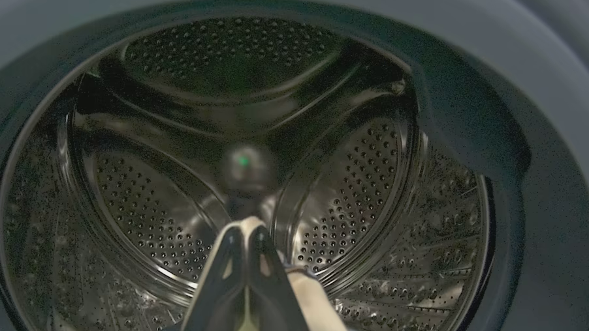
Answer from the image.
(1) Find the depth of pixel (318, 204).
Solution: about 0.464 metres
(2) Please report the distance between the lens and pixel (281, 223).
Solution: about 0.454 metres
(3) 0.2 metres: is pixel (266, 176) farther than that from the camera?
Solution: yes
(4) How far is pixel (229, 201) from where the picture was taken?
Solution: about 0.431 metres
